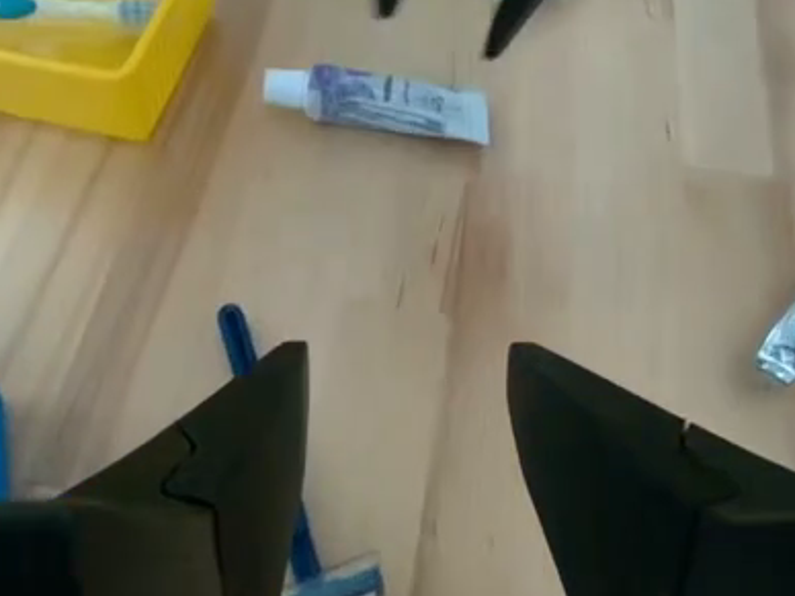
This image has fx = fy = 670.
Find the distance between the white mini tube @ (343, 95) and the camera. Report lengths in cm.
28.8 cm
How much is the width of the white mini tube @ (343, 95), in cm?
2.2 cm
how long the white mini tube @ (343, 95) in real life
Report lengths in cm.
10.0 cm
